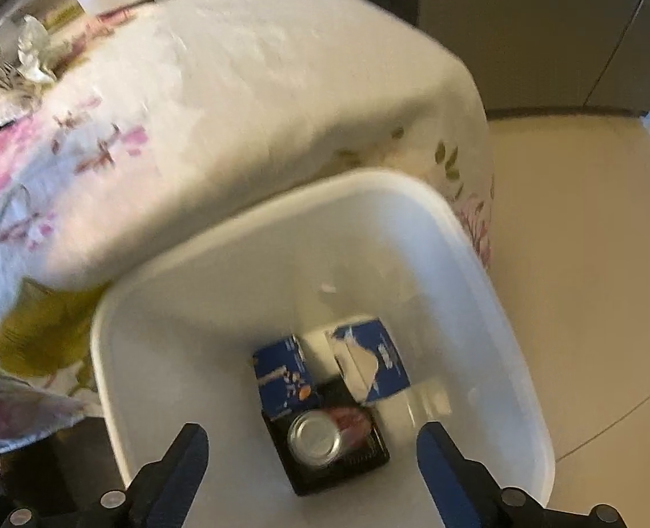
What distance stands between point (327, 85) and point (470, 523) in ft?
0.616

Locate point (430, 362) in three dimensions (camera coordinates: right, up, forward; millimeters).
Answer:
(90, -80, 279)

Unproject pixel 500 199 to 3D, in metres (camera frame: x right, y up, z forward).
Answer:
(0.262, 0.108, 0.482)

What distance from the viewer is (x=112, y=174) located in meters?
0.157

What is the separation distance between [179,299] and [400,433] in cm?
28.7

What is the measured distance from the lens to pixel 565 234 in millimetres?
456

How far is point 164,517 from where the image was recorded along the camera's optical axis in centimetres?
6.2

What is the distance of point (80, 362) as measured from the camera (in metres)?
0.198

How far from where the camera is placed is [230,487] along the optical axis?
25.0 centimetres

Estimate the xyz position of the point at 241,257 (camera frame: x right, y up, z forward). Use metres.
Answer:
(-0.051, 0.005, 0.213)

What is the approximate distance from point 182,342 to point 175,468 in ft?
0.636

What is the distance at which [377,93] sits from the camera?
0.162 metres

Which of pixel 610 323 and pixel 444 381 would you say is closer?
pixel 444 381

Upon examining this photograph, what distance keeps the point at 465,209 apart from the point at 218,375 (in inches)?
10.74

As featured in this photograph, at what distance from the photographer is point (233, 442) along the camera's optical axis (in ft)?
0.980

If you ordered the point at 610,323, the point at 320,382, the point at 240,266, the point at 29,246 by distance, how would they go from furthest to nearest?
the point at 610,323 → the point at 320,382 → the point at 240,266 → the point at 29,246

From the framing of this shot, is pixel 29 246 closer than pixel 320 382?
Yes

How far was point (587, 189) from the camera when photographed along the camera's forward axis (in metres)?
0.486

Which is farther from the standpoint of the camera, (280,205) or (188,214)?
(280,205)

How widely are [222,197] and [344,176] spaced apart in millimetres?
70

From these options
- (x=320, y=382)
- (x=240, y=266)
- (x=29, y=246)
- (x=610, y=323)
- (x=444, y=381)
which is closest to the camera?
(x=29, y=246)

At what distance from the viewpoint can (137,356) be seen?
200mm

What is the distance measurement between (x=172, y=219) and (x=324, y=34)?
0.487ft
